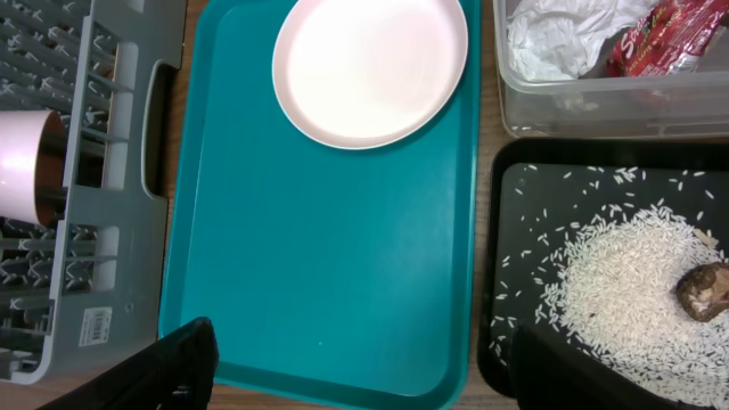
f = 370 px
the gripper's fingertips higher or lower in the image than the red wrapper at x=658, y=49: lower
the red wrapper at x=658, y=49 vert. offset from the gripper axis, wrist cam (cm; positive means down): -6.2
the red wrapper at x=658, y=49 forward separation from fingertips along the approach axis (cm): 22.8
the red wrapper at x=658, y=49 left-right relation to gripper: right
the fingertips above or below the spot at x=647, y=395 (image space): above
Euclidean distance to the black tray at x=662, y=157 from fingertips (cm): 29.5
